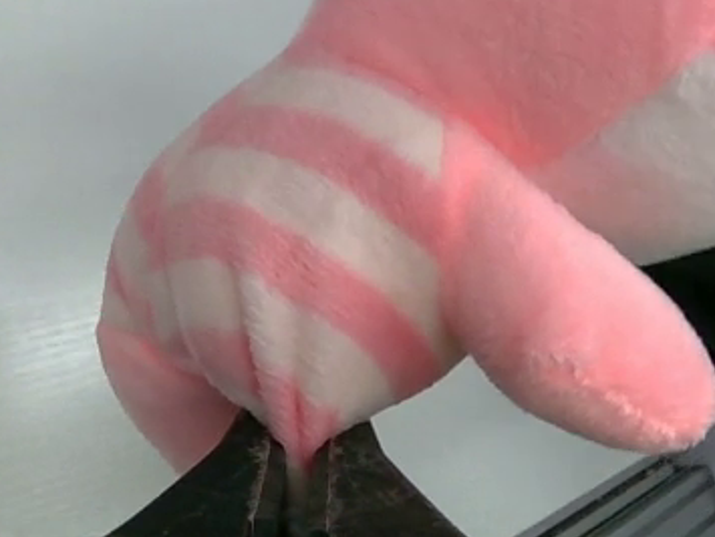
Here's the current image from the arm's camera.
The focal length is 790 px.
Estimate the camera's range to the point at 669,43.
(A) 2 inches
(B) 4 inches
(C) 1 inch
(D) 3 inches
-> (B) 4 inches
Estimate the camera's range to the point at 587,208.
(A) 4 inches
(B) 2 inches
-> (A) 4 inches
Estimate the camera's range to the point at 311,242.
(A) 4 inches
(B) 3 inches
(C) 13 inches
(D) 7 inches
-> (A) 4 inches
Estimate the camera's range to the point at 496,503.
(A) 22 inches
(B) 12 inches
-> (A) 22 inches
Estimate the camera's range to the point at 438,95.
(A) 12 inches
(B) 7 inches
(C) 5 inches
(D) 3 inches
-> (C) 5 inches
Estimate the camera's range to the point at 681,433.
(A) 9 inches
(B) 4 inches
(C) 14 inches
(D) 6 inches
-> (B) 4 inches
Please report the distance between the lens and the point at 456,153.
(A) 3 inches
(B) 4 inches
-> (B) 4 inches
Please compute the straight-line distance between the point at 681,433 and the point at 669,43.
(A) 2 inches
(B) 1 inch
-> (A) 2 inches
